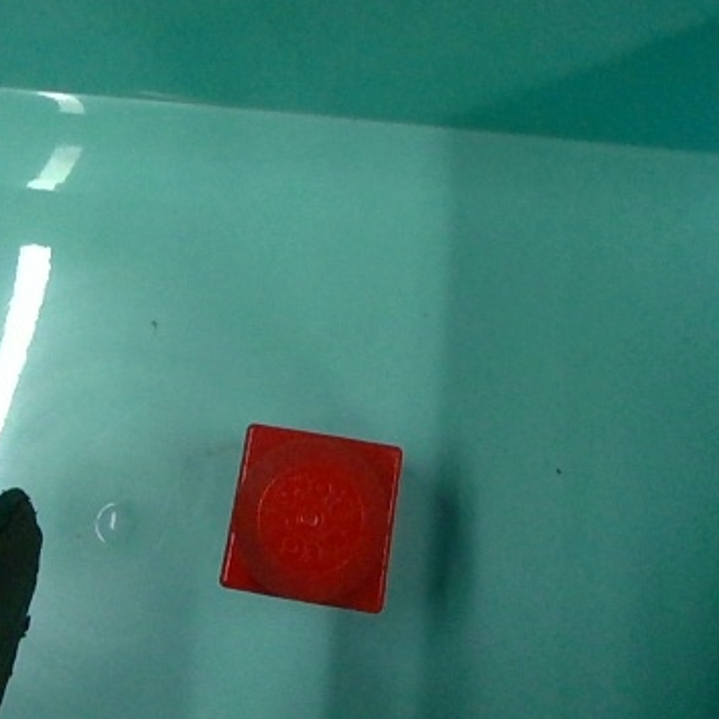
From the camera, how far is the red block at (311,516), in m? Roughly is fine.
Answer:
0.14 m
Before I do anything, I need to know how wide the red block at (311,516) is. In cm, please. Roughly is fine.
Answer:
3 cm
